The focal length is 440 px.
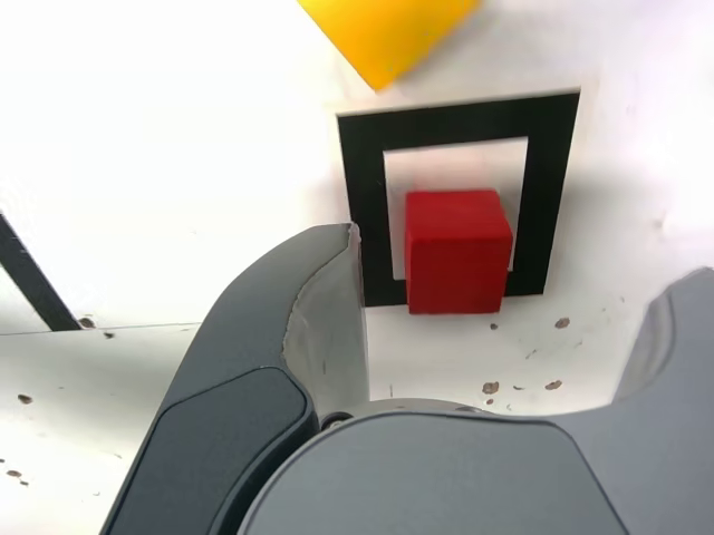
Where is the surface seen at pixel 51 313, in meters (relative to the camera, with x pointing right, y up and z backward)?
(-0.175, -0.027, -0.250)

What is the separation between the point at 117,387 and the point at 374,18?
0.278 m

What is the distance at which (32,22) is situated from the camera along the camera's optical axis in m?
0.161

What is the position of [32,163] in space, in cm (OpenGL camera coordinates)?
(-14.5, 4.7, -19.5)

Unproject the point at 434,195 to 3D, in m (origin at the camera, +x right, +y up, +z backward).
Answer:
(0.036, 0.032, -0.194)

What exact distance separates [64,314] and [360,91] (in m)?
0.212

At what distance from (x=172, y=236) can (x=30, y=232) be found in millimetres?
72

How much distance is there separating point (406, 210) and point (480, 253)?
39mm

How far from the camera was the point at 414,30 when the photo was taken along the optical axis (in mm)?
127

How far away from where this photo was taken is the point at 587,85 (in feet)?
0.555

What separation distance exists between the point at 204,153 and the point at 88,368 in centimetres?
18.0

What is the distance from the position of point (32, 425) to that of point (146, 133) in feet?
0.872

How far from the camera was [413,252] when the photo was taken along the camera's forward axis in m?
0.170

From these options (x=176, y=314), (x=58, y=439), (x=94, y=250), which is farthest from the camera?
(x=58, y=439)

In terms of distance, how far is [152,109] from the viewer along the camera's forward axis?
179mm

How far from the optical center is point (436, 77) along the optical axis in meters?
0.169

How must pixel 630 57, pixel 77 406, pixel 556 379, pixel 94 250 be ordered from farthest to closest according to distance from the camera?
pixel 77 406, pixel 556 379, pixel 94 250, pixel 630 57

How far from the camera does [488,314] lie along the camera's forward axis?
243 millimetres

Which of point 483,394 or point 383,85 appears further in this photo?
point 483,394

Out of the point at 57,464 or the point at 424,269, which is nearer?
the point at 424,269

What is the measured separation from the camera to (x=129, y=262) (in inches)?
8.92

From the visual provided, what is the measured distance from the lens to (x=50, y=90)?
0.575 feet

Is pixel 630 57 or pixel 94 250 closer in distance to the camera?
pixel 630 57
